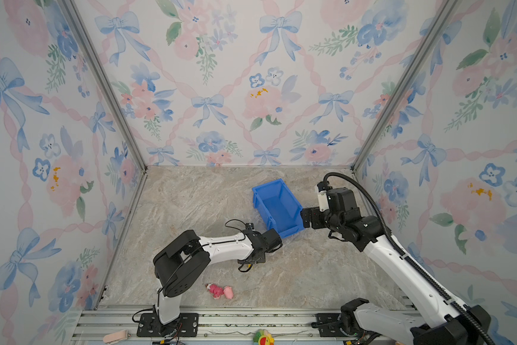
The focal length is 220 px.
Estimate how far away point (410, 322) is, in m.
0.495
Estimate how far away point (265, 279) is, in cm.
85.7
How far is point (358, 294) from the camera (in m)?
0.824
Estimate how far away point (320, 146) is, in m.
1.160
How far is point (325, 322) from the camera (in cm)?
75.7
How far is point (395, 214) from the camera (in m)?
0.956
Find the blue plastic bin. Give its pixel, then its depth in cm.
(274, 202), 107.5 cm
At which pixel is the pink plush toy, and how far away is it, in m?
(216, 291), 0.793 m
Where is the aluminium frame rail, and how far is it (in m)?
(296, 327), 0.768 m
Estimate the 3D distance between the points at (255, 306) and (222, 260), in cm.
35.0
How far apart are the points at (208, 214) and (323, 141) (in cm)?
68.3
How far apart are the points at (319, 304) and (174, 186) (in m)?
0.830
